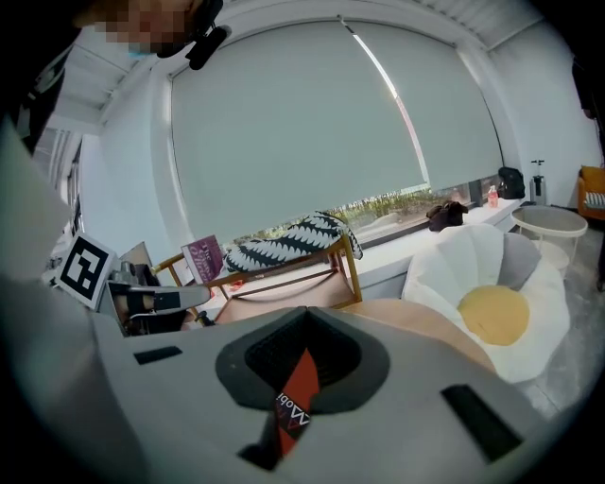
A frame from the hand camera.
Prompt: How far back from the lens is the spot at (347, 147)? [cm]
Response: 77.6 cm

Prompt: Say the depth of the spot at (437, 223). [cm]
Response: 80.7 cm

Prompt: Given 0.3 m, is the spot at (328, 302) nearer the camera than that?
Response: No

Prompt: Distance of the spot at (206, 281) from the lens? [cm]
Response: 45.9 cm

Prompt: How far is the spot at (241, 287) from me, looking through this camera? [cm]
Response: 98.6 cm

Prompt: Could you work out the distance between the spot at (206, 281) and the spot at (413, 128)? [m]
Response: 1.500 m

